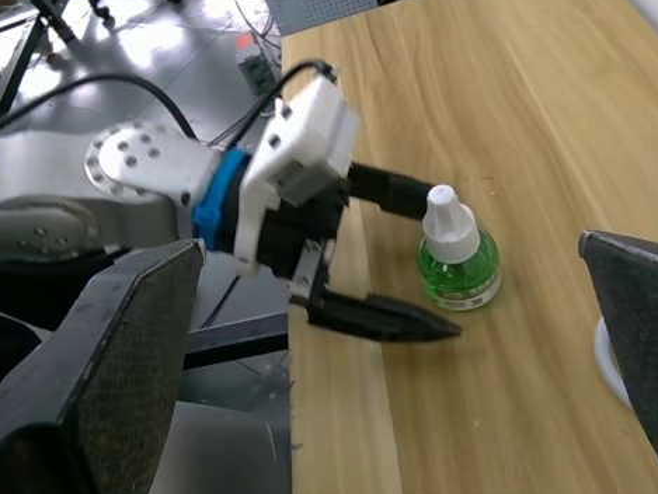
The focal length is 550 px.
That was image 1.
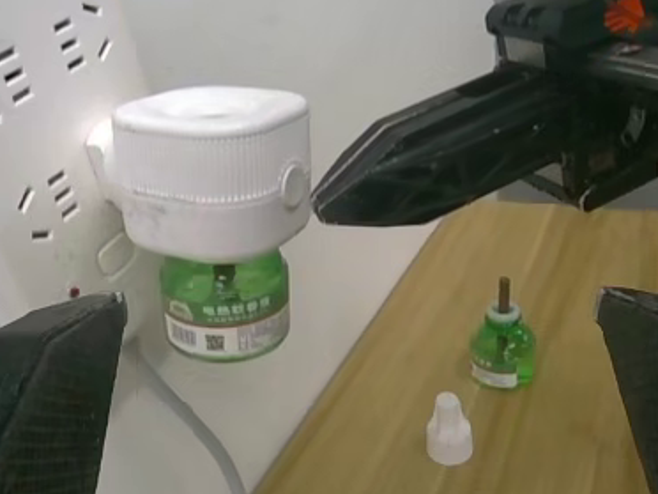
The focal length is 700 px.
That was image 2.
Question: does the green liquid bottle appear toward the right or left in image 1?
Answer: Right

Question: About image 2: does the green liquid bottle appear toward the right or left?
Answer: Left

